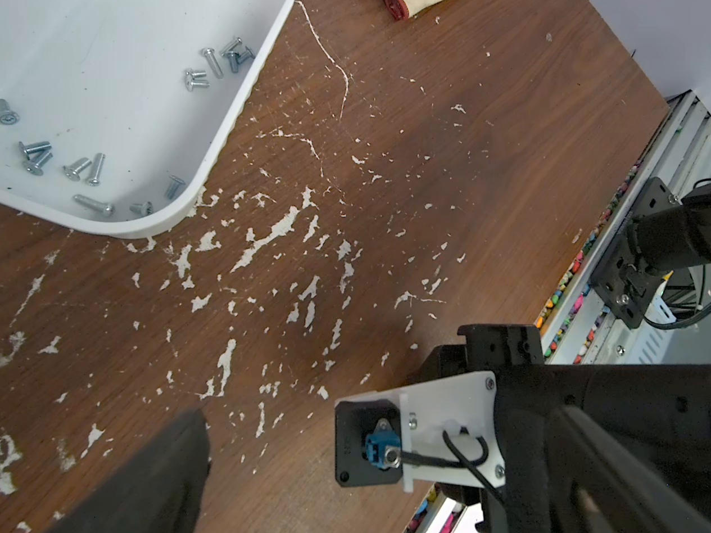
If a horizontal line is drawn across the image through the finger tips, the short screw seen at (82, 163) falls above it.
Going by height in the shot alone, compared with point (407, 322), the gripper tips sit lower.
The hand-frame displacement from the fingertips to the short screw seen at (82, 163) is 19.9 centimeters left, 0.0 centimeters up and 18.3 centimeters forward.
